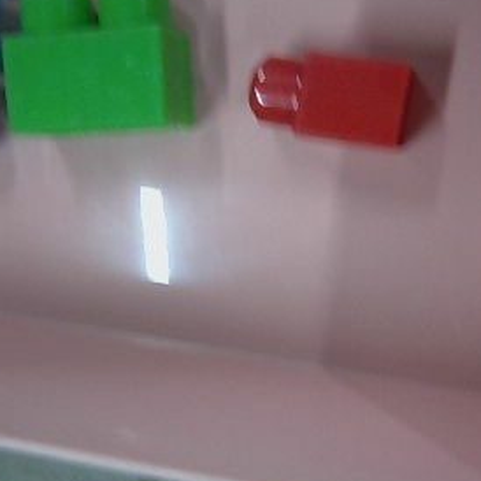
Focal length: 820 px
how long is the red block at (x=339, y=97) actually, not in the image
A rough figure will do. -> approximately 6 cm
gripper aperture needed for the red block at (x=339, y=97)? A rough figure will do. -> approximately 3 cm
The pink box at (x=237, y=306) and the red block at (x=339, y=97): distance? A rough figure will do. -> approximately 10 cm
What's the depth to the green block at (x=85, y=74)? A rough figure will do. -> approximately 30 cm
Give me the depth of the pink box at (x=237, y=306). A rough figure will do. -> approximately 34 cm
